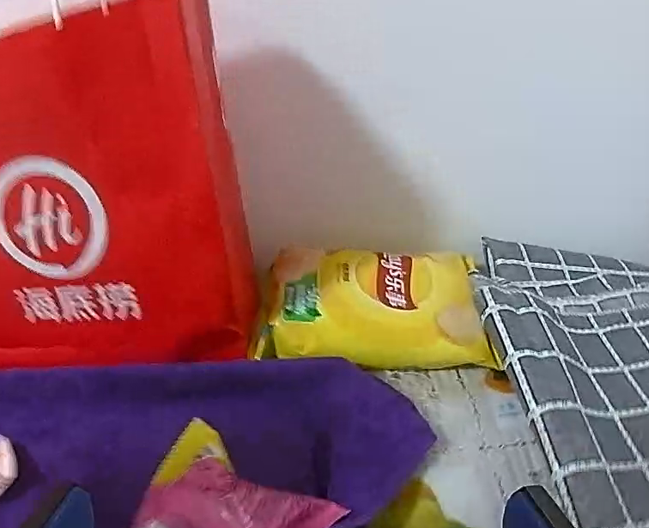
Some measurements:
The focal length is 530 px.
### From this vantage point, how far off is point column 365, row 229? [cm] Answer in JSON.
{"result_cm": 46.1}

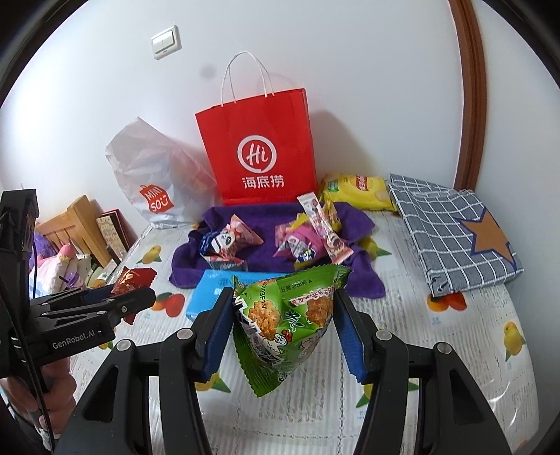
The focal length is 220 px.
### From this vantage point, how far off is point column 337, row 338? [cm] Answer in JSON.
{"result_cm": 26.6}

